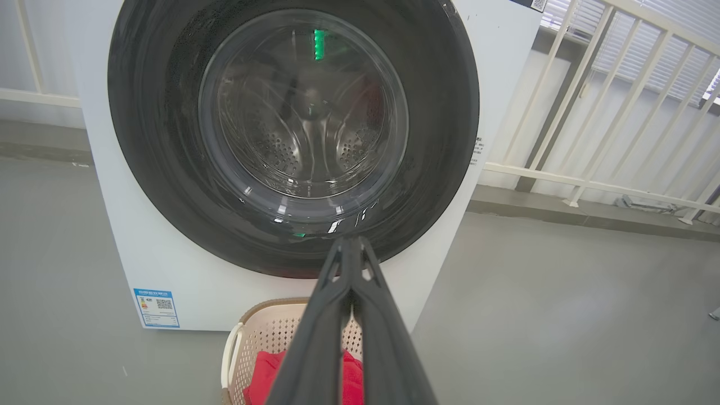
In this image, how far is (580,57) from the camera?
1287 mm

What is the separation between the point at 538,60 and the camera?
127.2 centimetres

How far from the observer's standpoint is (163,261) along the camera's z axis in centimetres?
46.3

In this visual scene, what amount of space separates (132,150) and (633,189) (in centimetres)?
235.8

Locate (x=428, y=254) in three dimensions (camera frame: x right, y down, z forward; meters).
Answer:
(0.134, 0.112, 0.530)

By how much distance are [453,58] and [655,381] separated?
3.133 ft

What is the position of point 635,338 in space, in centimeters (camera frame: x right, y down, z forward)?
(83.1, 42.4, 77.4)

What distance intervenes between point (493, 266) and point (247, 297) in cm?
85.8

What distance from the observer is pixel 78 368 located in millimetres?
458

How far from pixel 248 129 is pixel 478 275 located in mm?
858

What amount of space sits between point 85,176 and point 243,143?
1.003 meters

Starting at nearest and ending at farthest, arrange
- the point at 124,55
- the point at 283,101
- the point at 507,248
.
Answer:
the point at 124,55 → the point at 283,101 → the point at 507,248

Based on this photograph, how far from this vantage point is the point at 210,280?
0.494m

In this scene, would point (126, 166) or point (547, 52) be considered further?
point (547, 52)

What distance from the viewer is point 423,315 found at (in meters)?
0.723

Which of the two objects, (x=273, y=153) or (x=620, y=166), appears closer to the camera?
(x=273, y=153)

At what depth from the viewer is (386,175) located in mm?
459

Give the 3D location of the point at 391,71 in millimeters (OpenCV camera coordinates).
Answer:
(43, -171, 367)

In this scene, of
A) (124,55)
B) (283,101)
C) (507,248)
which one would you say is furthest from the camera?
(507,248)

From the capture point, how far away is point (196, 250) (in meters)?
0.460

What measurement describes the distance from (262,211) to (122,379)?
398 millimetres

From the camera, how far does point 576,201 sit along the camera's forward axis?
5.266 feet
